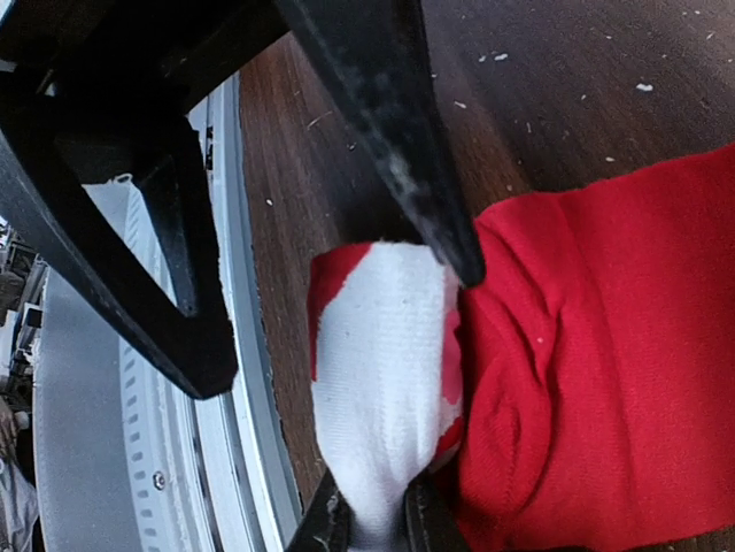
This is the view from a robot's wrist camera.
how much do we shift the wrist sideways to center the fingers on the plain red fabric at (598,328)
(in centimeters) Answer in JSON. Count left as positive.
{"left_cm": -4.9}
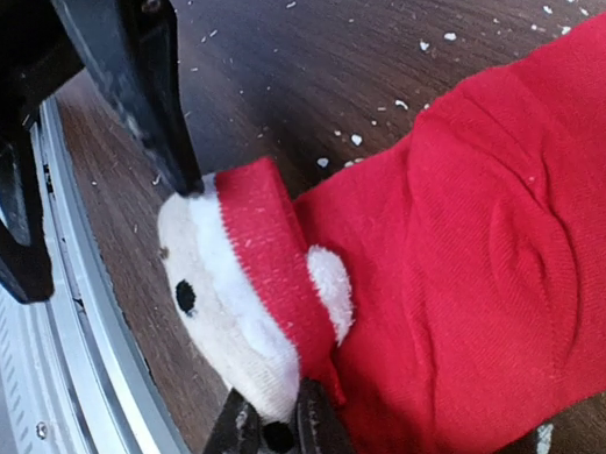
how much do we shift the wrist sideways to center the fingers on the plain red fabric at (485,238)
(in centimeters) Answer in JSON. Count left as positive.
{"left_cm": -4.7}
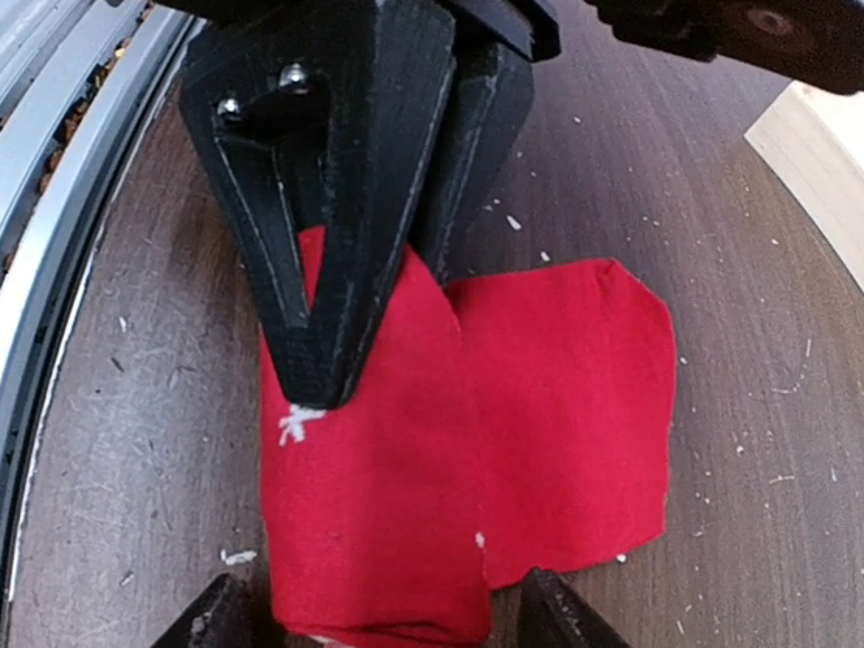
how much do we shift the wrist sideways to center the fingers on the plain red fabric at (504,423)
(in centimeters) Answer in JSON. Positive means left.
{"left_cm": -2.9}
